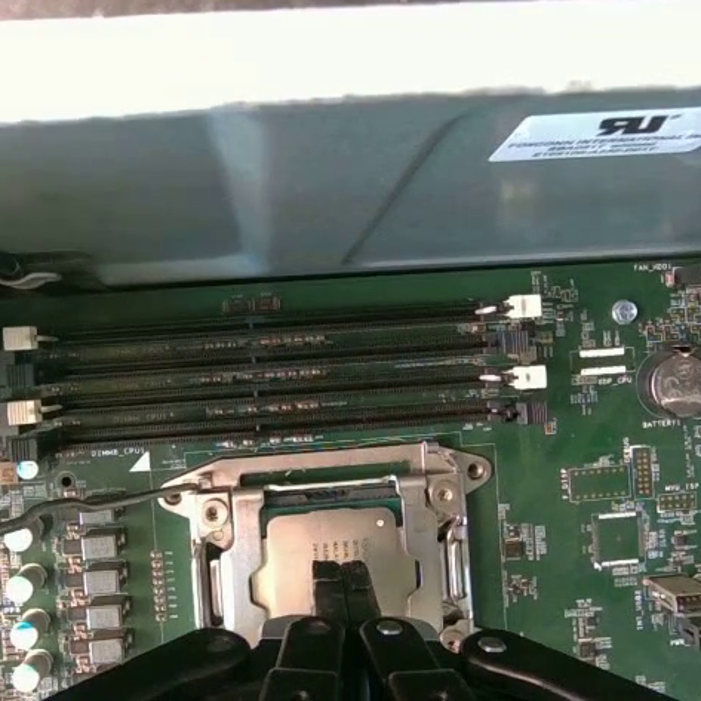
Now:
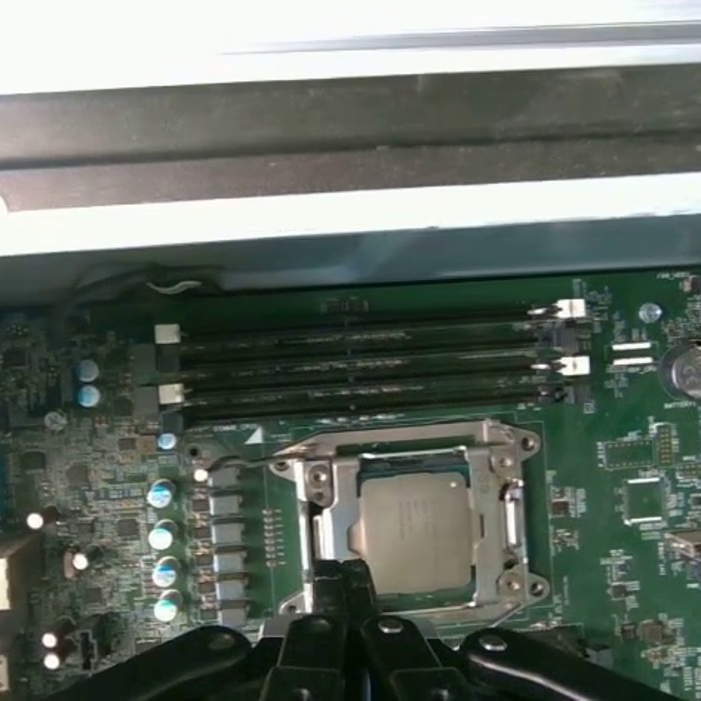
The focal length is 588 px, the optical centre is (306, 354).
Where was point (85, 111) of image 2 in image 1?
out of view
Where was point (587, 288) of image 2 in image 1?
[549, 282]
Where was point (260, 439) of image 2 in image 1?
[147, 466]
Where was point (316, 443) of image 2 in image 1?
[214, 471]
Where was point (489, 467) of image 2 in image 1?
[426, 501]
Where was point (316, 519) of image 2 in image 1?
[213, 564]
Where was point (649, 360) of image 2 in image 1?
[624, 370]
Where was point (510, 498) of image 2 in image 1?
[452, 539]
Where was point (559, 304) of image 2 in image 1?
[511, 301]
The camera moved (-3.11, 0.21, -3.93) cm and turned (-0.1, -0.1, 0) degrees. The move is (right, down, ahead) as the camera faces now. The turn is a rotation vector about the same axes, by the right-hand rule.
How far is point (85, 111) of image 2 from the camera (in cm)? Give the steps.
Same point in image 1: out of view, so can't triangulate
Estimated depth ~ 6.8 cm
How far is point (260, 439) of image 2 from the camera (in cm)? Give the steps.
Same point in image 1: (147, 466)
Lens distortion: small
With the camera's turn undone = (147, 466) rotated by (0.1, 0.1, 0) degrees = (148, 465)
Parallax in x = 148 - 260 = -112 px
Pixels from centre = 148 - 306 = -158 px
Depth = (focal length * move right - pixels from centre * move ahead) / parallax = (588 * (-3.11) - (-158) * (-3.93)) / (-112) = (-1828.68 - 620.94) / (-112) = -2449.62 / (-112) = 21.9 cm
